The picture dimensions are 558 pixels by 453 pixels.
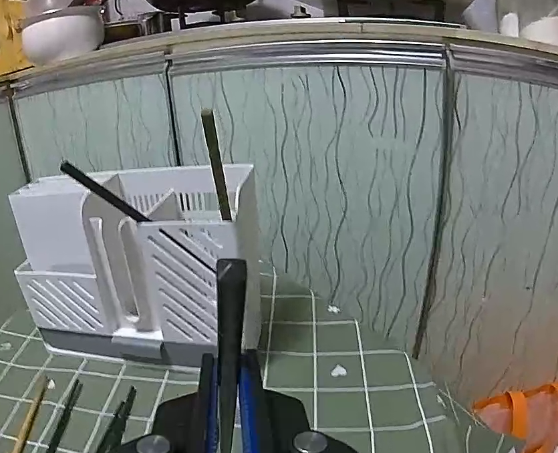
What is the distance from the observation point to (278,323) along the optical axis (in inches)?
17.82

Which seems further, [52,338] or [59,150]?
[59,150]

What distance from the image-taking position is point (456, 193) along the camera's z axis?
0.565m

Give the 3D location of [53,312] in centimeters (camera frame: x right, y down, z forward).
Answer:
(-22.9, 8.5, 36.8)

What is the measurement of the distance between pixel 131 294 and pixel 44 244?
11.0 centimetres

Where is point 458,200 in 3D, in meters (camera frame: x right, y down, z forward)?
(0.267, -0.042, 0.568)

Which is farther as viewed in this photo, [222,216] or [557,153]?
[557,153]

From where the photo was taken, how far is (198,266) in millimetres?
322

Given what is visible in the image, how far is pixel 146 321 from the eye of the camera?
364mm

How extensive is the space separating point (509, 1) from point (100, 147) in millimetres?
814

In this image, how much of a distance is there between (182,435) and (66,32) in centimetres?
86.6

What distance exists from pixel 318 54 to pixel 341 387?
1.474 feet

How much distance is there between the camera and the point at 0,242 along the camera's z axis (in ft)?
2.657

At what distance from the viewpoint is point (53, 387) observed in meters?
0.347

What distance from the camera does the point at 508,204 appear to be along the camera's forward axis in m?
0.541

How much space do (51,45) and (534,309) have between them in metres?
1.029

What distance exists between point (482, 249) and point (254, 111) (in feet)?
1.358

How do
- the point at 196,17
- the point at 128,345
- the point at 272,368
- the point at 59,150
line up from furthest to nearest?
the point at 196,17
the point at 59,150
the point at 272,368
the point at 128,345

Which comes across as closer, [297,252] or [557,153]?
[557,153]

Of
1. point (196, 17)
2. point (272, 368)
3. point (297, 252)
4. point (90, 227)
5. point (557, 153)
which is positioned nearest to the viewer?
point (90, 227)

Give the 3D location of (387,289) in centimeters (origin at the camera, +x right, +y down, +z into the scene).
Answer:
(18.8, 10.4, 68.2)

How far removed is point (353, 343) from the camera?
41.9 cm

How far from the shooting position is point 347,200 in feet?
2.122
